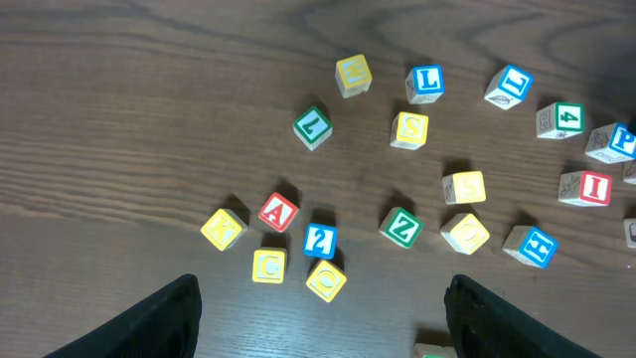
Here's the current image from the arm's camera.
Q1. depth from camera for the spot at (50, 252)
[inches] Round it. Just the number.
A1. 13

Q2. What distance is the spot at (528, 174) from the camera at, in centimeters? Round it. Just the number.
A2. 35

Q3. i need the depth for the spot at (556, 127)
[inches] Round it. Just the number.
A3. 13

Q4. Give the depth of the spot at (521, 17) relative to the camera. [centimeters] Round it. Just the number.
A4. 37

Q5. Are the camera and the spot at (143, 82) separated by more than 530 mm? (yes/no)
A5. no

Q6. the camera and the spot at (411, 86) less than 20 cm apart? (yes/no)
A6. no

